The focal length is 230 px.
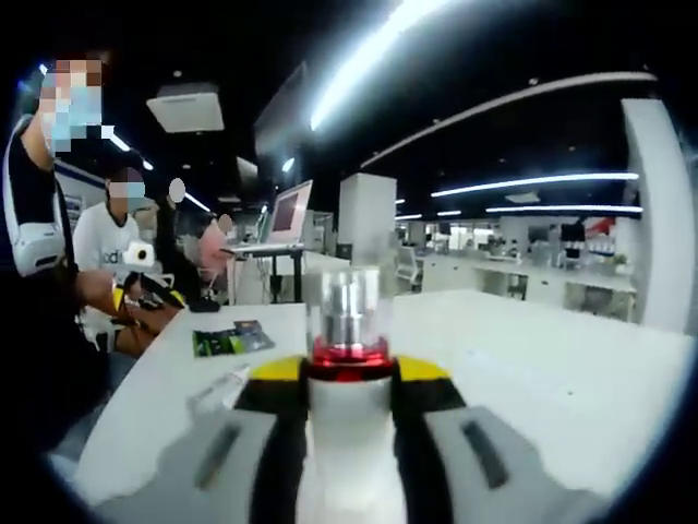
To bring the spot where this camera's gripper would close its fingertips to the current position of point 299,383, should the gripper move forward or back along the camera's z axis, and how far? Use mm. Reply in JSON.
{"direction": "back", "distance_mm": 40}

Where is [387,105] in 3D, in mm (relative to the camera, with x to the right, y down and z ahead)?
(527, -2025, 2498)

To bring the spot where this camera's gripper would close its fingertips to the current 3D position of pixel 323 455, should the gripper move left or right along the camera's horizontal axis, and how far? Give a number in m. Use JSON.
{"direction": "left", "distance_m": 0.023}

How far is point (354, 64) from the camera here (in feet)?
4.960

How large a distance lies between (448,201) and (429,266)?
295.3 centimetres

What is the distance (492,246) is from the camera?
436.1 centimetres

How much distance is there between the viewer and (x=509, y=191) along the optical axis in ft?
12.931

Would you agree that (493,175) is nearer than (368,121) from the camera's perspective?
No

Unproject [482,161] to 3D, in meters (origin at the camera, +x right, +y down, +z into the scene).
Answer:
(2.626, -1.914, 3.614)

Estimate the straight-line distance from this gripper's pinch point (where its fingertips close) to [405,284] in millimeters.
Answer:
3821

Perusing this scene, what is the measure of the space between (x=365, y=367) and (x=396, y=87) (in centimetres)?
294.5

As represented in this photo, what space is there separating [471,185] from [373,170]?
224.8cm

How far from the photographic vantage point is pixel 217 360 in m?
0.315

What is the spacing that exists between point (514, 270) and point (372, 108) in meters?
2.718

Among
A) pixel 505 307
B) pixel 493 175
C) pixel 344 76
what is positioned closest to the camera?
pixel 505 307

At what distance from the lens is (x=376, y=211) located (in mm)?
5122

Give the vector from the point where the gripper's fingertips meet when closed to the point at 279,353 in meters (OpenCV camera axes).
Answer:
(-0.134, 0.114, 0.250)

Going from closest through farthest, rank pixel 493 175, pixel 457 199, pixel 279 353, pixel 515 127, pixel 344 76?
pixel 279 353, pixel 344 76, pixel 515 127, pixel 493 175, pixel 457 199

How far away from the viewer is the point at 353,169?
16.129ft

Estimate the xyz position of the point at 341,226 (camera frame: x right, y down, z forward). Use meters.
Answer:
(-0.135, -0.786, 5.451)

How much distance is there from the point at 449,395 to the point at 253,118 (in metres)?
3.577

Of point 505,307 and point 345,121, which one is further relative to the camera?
point 345,121

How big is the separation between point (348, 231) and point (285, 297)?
316.4 cm

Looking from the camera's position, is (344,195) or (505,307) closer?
(505,307)

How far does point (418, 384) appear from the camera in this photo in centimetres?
8.3

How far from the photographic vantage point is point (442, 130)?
9.668 ft

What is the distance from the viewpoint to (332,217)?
5.667m
